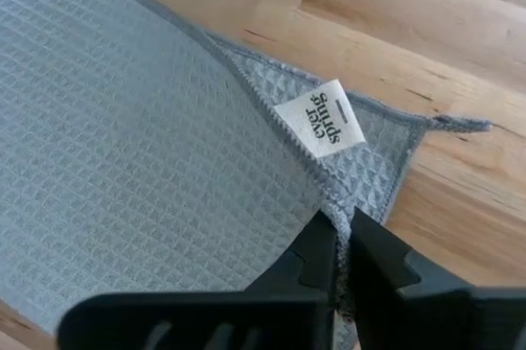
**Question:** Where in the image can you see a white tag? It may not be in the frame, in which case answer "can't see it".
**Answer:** (324, 119)

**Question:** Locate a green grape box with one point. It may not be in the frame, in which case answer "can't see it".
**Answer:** can't see it

